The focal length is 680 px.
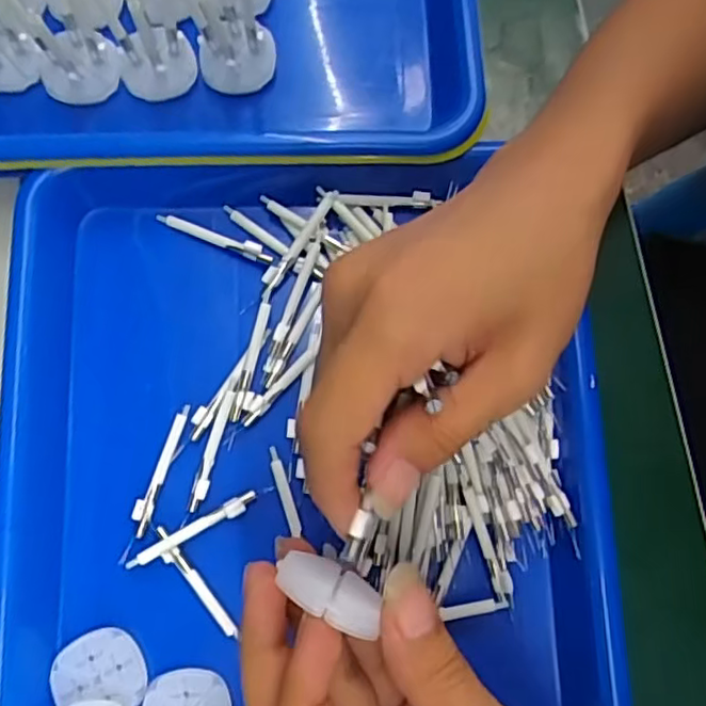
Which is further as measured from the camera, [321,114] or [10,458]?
[321,114]

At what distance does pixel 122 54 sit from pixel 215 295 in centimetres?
11.9

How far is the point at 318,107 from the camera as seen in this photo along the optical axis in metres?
0.34

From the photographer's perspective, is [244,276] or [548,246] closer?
[548,246]

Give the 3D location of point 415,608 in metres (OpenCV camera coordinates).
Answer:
(0.018, 0.074, 0.197)

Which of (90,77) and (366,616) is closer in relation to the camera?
(366,616)

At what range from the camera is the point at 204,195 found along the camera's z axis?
325 millimetres

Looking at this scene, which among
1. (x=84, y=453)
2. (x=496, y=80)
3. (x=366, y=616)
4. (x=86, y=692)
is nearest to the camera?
(x=366, y=616)

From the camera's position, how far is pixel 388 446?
203mm

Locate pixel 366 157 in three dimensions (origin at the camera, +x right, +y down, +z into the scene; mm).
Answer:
(6, -87, 302)

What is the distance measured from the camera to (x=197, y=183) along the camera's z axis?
1.061 ft

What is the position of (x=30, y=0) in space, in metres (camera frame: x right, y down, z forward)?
(-0.159, -0.174, 0.335)

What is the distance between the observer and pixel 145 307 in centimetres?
32.1

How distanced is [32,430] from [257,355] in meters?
0.10

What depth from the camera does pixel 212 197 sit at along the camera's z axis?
0.33 meters

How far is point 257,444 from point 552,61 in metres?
0.26

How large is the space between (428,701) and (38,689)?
17.7 cm

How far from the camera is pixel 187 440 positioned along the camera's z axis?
0.30 metres

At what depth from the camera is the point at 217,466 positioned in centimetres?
29.7

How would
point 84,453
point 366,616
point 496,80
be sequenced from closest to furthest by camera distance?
1. point 366,616
2. point 84,453
3. point 496,80

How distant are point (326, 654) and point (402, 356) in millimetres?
86

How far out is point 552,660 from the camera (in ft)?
0.95

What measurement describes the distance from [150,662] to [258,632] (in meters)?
0.10
